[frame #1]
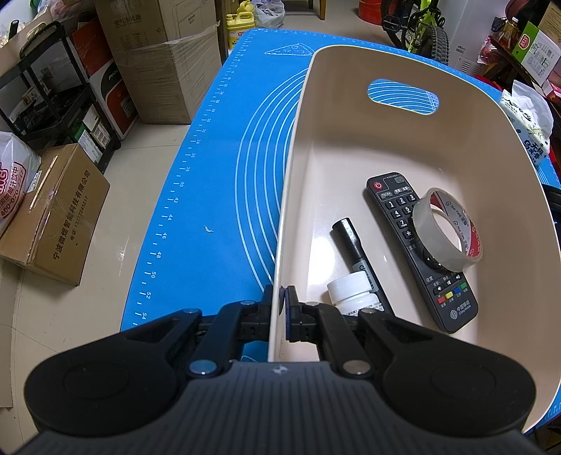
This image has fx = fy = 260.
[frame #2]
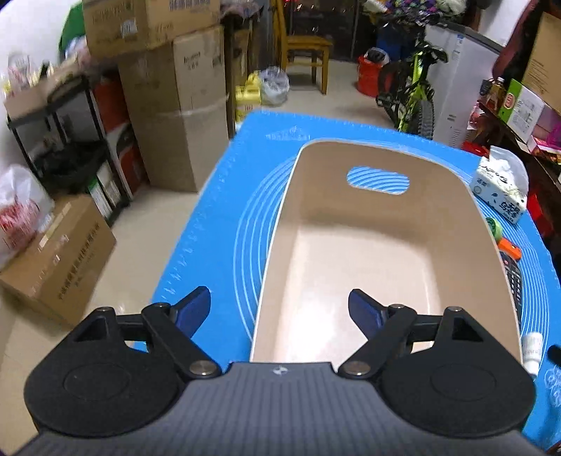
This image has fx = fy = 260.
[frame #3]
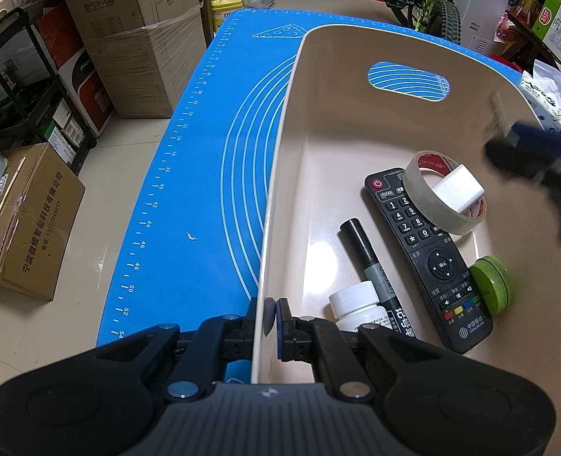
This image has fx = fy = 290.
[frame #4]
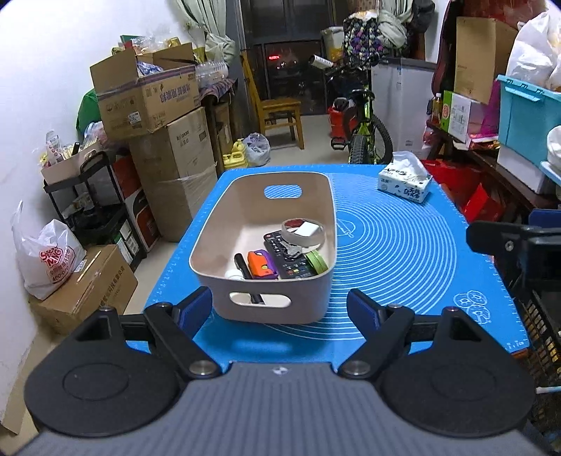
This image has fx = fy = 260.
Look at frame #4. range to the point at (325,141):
2435 millimeters
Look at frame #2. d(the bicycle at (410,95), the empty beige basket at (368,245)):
857 millimeters
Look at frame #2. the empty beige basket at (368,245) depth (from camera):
327 millimeters
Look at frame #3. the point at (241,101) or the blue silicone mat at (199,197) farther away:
the point at (241,101)
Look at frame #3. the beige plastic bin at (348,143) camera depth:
279 millimeters
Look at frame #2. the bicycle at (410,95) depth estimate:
849 millimeters
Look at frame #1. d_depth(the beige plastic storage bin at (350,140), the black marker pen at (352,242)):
55 millimeters
